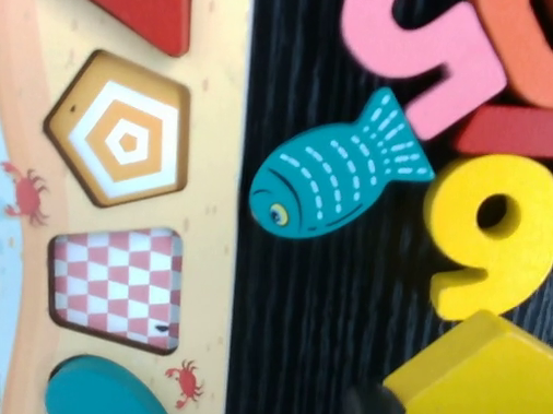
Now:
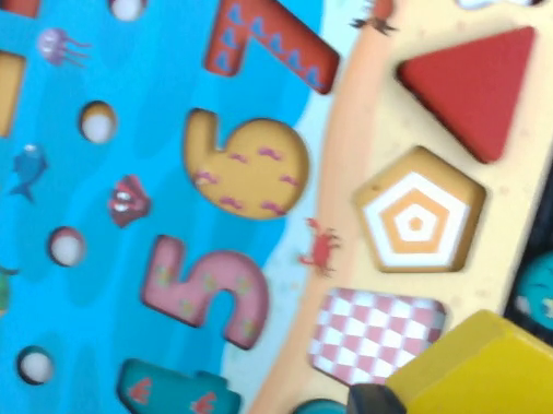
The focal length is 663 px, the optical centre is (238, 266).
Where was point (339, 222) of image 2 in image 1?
[36, 159]
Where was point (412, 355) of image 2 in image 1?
[164, 289]
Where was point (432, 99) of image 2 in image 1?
out of view
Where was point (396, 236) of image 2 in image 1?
[112, 161]
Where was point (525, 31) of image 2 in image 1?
out of view
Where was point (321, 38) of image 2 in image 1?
out of view
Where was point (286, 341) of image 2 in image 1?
[24, 302]
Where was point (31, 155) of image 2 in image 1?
out of view
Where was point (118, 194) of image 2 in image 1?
out of view
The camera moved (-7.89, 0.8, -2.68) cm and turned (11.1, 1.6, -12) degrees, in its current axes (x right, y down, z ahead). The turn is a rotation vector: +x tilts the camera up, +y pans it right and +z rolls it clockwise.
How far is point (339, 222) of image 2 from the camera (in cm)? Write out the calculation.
In image 1: (36, 159)
Lens distortion: small
Corrected for the turn = (36, 159) rotated by (-11.1, -1.6, 12) degrees = (33, 246)
Shift in x = 33 - 339 = -306 px
Pixels from centre = 33 - 238 = -205 px
Depth = (focal length * move right - pixels from centre * move ahead) / shift = (663 * (-7.89) - (-205) * (-2.68)) / (-306) = (-5231.07 - 549.4) / (-306) = -5780.47 / (-306) = 18.9 cm
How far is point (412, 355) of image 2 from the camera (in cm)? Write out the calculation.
In image 1: (164, 289)
Lens distortion: small
Corrected for the turn = (164, 289) rotated by (-11.1, -1.6, 12) degrees = (126, 401)
Shift in x = 126 - 412 = -286 px
Pixels from centre = 126 - 238 = -112 px
Depth = (focal length * move right - pixels from centre * move ahead) / shift = (663 * (-7.89) - (-112) * (-2.68)) / (-286) = (-5231.07 - 300.16) / (-286) = -5531.23 / (-286) = 19.3 cm
